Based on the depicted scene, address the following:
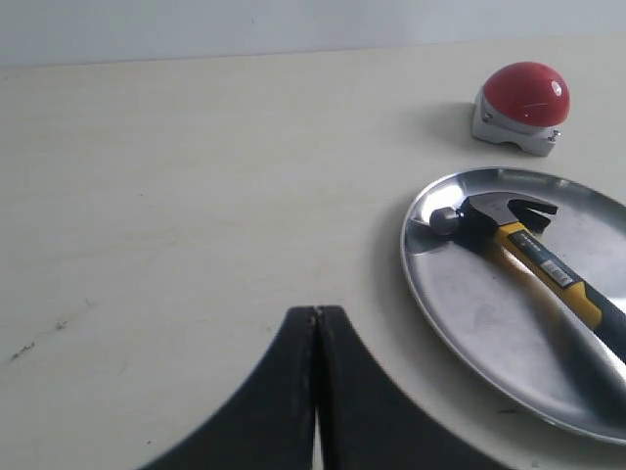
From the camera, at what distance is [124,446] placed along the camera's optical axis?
0.268 metres

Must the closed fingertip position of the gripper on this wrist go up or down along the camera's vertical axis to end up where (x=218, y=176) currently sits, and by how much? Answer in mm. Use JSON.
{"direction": "up", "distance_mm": 65}

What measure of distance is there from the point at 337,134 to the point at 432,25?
0.285 metres

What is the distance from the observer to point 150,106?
503 mm

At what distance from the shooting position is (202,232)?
15.24 inches

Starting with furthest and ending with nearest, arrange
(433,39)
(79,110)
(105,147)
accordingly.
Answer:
(433,39), (79,110), (105,147)

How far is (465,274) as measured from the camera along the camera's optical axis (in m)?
0.386

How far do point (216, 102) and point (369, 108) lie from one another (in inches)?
6.79

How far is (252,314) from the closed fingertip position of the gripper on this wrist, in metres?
0.226

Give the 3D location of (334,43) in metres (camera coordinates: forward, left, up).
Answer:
(0.642, -0.030, 0.225)

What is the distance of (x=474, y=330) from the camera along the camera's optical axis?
34.9cm

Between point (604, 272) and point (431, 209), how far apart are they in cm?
15.1

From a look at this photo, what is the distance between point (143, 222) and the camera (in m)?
0.387

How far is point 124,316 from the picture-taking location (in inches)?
12.80

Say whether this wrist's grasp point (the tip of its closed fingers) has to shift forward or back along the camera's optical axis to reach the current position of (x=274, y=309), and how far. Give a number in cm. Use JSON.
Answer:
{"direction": "forward", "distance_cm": 22.4}

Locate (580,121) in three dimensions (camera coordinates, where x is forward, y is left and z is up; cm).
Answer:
(59.1, -32.7, 11.1)

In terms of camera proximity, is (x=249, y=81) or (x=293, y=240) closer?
(x=293, y=240)

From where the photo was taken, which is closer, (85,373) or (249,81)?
(85,373)

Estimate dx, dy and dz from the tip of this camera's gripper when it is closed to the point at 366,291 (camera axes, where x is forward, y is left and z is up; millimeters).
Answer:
(245, -40, -27)

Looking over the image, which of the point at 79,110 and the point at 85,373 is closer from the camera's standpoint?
the point at 85,373

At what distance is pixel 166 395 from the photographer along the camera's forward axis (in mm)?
291

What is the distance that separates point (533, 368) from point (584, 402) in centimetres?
3.5

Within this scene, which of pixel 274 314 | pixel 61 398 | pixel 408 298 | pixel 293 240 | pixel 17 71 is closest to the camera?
pixel 61 398

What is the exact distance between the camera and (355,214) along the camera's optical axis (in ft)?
1.392

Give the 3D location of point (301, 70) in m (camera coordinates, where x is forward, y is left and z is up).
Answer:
(0.597, 0.012, 0.176)

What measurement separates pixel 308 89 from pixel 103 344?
369 millimetres

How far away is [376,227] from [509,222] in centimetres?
10.7
